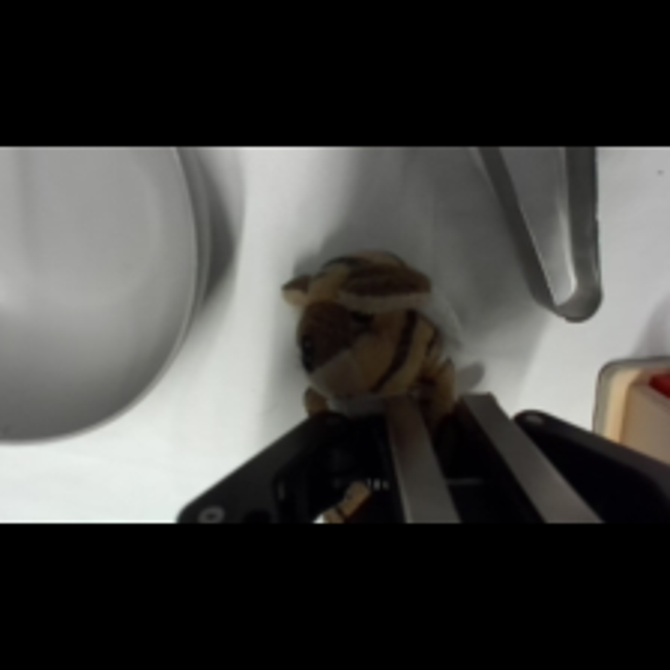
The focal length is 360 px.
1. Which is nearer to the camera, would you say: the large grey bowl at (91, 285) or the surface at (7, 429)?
The surface at (7, 429)
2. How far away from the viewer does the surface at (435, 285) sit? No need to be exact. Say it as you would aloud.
One hundred eighty-four millimetres
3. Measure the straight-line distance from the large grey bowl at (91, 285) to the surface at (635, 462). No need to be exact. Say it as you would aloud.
Two hundred twenty-eight millimetres
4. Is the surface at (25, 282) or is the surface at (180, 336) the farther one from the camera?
The surface at (25, 282)
